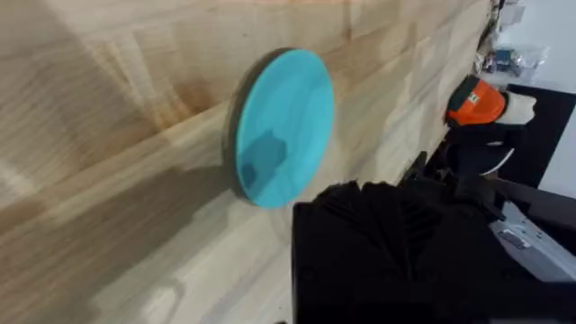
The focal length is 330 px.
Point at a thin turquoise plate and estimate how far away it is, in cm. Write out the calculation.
Location: (284, 124)
Opposite edges: (265, 206), (304, 50)
Size in pixels = sqrt((304 - 265)^2 + (206 - 50)^2) = 161 px
Actual size ≈ 11.2 cm
Depth = focal length * actual size / size in pixels = 330 * 11.2 / 161 = 23.0 cm
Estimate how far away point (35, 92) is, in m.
0.112
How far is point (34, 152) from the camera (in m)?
0.117
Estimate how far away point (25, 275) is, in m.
0.125
